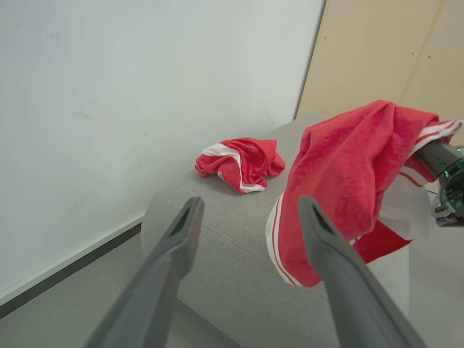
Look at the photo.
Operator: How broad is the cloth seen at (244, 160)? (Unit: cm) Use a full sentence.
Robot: The cloth seen at (244, 160) is roughly 11.9cm across.
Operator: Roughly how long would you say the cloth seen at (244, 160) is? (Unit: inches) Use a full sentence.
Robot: The true length of the cloth seen at (244, 160), not its pixel size, is 7.6in.
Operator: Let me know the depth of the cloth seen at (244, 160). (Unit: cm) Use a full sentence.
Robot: From where the picture was taken, the cloth seen at (244, 160) is about 50.3cm away.
